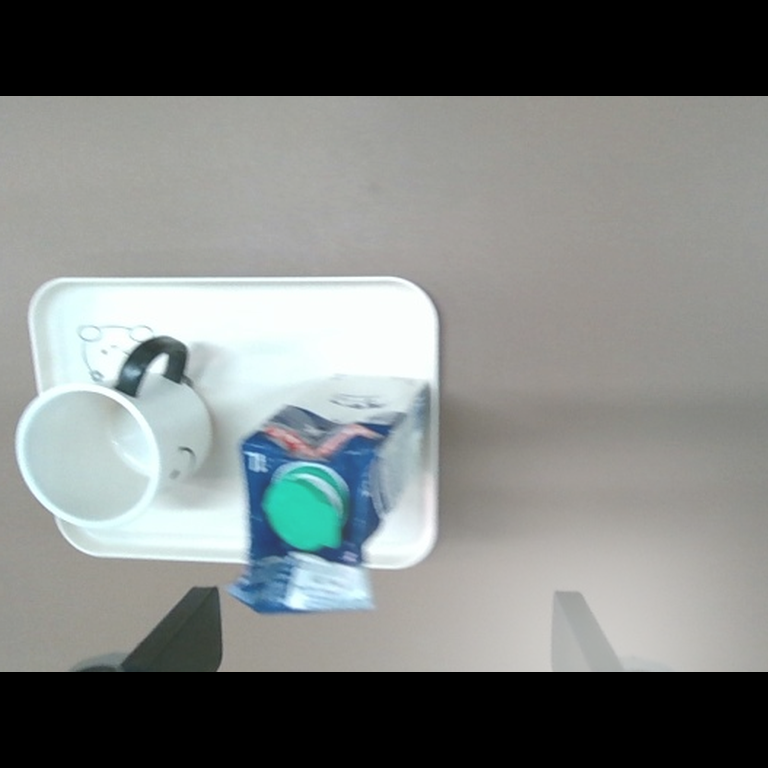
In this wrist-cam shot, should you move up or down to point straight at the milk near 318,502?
Should be up.
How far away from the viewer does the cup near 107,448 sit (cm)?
Somewhere near 42.3 centimeters.
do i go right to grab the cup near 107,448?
No.
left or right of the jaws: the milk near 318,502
Looks like left.
